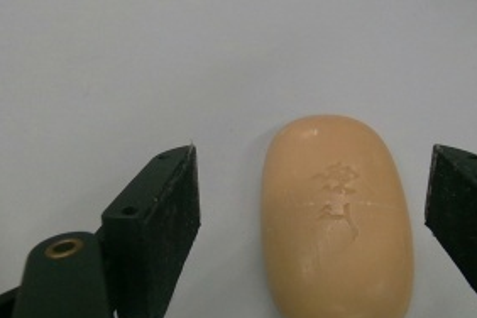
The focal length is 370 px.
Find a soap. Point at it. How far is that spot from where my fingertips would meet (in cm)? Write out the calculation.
Where the fingertips would meet: pixel (307, 170), depth ≈ 11.2 cm
Soap: pixel (335, 225), depth ≈ 12.9 cm
Forward = object depth - fingertip depth = 12.9 - 11.2 = 1.7 cm
Right of the fingertips ≈ 1.2 cm
Down from the fingertips ≈ 2.1 cm
Total distance = √(forward² + right² + down²) = √(1.7² + 1.2² + 2.1²) = 3.0 cm
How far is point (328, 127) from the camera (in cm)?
15.5
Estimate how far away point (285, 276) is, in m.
0.127
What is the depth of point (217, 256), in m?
0.149
